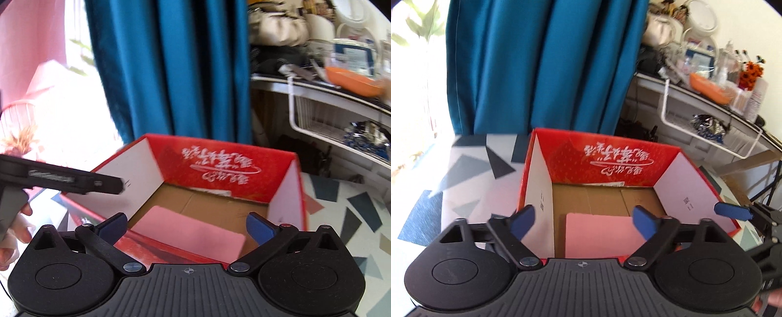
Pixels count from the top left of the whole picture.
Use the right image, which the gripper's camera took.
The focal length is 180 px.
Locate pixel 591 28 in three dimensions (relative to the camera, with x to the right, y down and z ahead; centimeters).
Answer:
(1.7, -27.9, 29.8)

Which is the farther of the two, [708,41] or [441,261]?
[708,41]

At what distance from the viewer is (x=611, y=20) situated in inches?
11.84

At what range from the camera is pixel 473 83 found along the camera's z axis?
0.37m

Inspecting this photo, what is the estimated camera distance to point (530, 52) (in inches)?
12.32

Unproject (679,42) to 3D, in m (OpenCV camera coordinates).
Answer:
(0.416, -0.531, 0.581)

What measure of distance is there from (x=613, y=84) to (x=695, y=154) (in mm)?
868

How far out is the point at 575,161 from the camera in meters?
0.34

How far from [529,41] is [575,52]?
9.9 cm

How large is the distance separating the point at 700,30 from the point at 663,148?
0.74 m

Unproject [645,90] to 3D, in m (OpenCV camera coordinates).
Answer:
(0.335, -0.404, 0.899)

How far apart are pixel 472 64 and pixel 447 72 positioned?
0.07 meters

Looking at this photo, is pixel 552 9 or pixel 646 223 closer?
pixel 646 223

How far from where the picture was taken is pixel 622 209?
1.129ft

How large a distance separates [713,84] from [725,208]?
17.37 inches

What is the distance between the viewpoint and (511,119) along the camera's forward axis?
445 mm

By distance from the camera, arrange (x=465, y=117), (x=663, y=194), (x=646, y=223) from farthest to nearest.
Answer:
(x=465, y=117), (x=663, y=194), (x=646, y=223)

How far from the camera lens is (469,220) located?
0.26 metres

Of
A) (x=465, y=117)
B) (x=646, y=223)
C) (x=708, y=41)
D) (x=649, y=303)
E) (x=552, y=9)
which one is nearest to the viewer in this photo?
(x=649, y=303)

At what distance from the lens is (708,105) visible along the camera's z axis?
401mm

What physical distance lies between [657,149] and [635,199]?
0.11 m

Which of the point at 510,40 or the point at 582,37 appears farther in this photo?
the point at 582,37

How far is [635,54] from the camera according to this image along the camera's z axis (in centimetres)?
35.2
